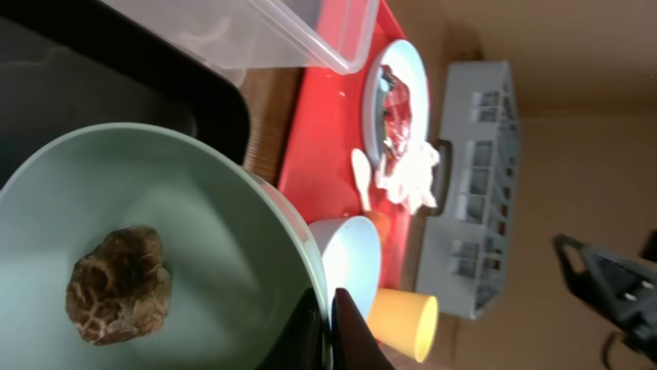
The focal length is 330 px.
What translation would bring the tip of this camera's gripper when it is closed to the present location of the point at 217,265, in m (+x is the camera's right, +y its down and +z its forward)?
(-0.043, -0.003, 0.035)

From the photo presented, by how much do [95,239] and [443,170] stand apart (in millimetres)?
595

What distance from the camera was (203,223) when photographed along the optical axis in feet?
0.421

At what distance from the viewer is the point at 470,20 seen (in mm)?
613

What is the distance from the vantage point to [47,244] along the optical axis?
120 mm

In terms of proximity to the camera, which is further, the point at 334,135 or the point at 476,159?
the point at 476,159

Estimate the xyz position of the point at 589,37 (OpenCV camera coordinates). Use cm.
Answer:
(47.8, -27.3, 60.4)

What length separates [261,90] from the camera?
0.844ft

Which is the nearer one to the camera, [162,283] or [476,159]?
[162,283]

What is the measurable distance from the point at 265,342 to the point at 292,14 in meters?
0.127

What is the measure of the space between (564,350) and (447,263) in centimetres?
57.3

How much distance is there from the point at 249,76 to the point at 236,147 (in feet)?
0.257

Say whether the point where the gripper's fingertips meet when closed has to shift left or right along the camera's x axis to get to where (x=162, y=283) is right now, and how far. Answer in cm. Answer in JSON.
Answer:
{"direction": "left", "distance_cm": 6.5}

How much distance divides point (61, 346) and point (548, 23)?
0.757m

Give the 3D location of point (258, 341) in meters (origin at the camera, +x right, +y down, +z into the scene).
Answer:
(-0.027, 0.060, 0.127)

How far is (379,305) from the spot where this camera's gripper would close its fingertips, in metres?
0.333

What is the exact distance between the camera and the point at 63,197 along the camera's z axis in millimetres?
117

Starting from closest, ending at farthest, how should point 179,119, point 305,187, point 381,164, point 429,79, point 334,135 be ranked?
point 179,119 → point 305,187 → point 334,135 → point 381,164 → point 429,79

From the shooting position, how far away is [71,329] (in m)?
0.122

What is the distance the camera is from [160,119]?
0.625 feet

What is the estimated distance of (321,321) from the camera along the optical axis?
78mm

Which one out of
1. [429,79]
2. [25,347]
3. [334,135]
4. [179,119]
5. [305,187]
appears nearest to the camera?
[25,347]

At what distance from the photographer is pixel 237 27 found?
14.4 cm

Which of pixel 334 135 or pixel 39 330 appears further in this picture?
pixel 334 135

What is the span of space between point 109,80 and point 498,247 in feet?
3.420

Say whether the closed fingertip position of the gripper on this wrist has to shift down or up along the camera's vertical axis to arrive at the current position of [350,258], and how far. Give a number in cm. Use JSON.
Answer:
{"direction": "down", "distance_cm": 3.9}

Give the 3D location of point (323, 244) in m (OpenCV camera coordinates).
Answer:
(-0.004, 0.045, 0.263)
